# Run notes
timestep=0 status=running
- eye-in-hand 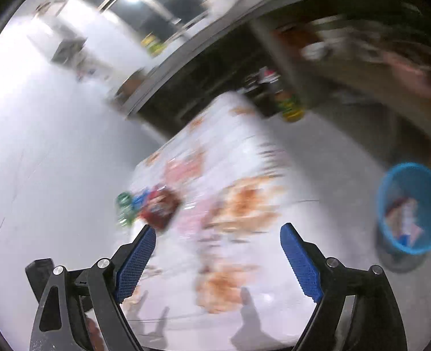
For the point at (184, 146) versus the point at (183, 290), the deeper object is the point at (184, 146).
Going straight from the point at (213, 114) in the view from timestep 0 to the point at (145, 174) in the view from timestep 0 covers 34.8 centimetres.
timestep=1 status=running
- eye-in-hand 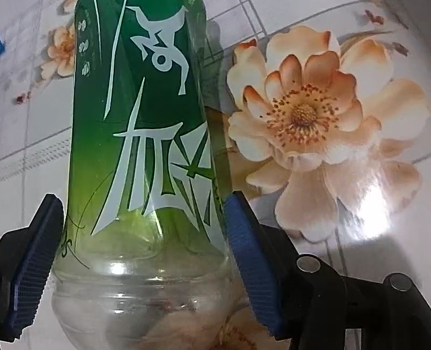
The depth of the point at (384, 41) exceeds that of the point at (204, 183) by 4.2 centimetres.
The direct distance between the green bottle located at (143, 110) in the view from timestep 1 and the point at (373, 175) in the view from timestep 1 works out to 10.2 centimetres.
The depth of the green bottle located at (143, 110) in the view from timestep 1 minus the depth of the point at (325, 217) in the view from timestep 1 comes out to -3.6 centimetres.
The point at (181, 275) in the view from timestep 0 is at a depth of 22.8 centimetres.
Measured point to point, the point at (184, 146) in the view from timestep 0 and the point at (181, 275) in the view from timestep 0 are 40.1 centimetres apart.
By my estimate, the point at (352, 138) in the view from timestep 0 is 61.5 centimetres from the camera.
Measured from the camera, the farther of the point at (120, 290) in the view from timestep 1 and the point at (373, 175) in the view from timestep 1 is the point at (373, 175) in the view from timestep 1.
